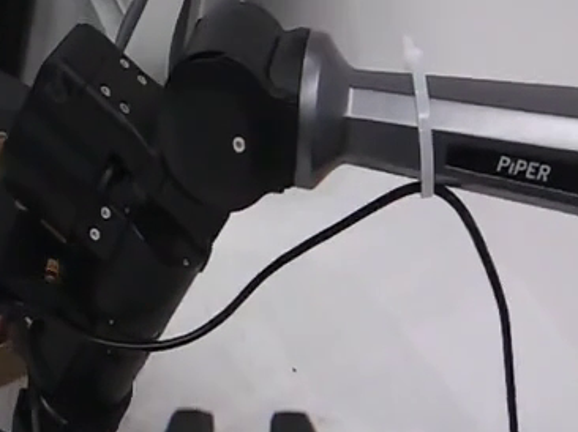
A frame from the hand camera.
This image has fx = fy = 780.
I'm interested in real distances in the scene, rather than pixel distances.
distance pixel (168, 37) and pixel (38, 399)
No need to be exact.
44 cm.

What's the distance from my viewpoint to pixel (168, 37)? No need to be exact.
72 cm.

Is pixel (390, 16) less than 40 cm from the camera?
No.

